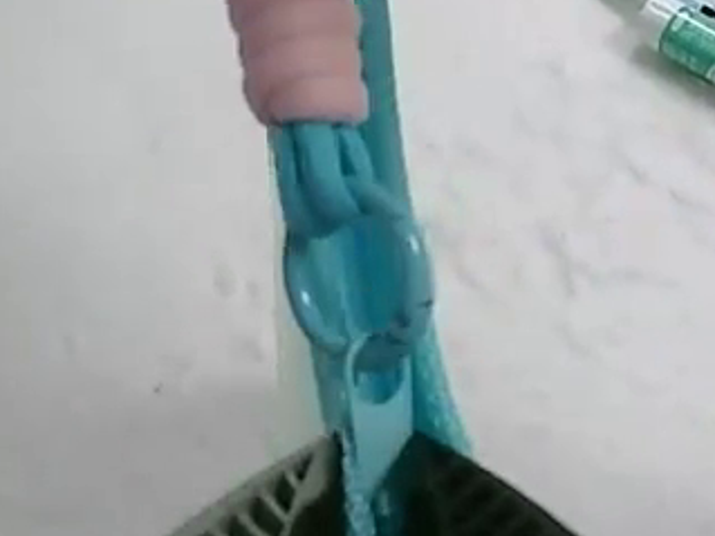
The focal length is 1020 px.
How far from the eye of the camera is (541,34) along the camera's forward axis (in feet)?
1.084

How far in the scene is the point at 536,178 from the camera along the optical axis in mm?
318

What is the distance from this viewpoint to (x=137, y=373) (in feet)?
1.051

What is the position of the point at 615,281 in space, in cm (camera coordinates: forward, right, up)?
(30.6, 7.8, -0.4)

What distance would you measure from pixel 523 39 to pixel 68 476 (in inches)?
7.83

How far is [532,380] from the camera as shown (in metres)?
0.301

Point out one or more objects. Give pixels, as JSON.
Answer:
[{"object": "pouch", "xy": [404, 368]}]

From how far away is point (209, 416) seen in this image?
0.313m

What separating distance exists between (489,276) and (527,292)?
13 millimetres

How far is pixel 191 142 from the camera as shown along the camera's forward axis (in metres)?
0.338

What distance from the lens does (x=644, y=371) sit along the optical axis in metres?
0.296

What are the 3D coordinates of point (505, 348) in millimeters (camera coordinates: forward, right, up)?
(305, 44, -24)

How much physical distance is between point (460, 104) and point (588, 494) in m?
0.128

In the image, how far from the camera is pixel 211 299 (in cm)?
32.3

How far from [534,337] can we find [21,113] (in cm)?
18.8
